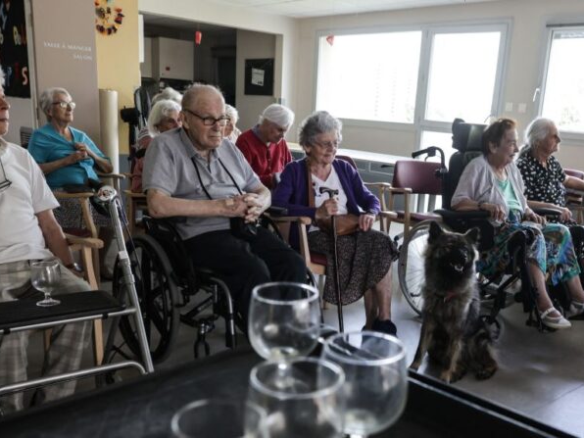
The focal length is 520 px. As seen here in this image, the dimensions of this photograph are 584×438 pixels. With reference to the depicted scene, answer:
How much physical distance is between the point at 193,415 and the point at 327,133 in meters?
2.20

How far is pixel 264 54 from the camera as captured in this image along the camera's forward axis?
28.2 feet

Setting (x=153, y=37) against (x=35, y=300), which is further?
(x=153, y=37)

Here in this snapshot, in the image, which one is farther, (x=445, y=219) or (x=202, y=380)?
(x=445, y=219)

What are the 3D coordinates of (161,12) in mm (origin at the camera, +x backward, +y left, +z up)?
(-6809, 1686, 2677)

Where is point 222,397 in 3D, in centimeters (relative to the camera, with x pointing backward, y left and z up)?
(-104, 14, -36)

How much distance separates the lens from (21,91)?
14.6ft

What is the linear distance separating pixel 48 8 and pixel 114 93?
34.0 inches

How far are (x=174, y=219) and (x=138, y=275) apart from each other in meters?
0.44

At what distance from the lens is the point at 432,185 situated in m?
4.00

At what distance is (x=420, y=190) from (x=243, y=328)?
88.9 inches

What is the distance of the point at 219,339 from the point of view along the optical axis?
279 cm

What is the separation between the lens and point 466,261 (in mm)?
2239

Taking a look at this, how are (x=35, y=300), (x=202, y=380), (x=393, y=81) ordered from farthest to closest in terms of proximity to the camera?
(x=393, y=81) → (x=35, y=300) → (x=202, y=380)

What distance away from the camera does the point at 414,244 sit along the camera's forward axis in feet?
12.7

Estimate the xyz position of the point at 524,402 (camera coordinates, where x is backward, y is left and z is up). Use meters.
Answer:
(-2.21, -1.02, -0.80)

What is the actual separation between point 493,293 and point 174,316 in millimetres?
2048

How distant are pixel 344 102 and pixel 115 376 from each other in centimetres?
671

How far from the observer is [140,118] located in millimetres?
4965

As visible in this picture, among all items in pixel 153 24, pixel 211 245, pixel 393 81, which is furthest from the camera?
pixel 153 24

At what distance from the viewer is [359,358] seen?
0.80 m

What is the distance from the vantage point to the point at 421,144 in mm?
7070
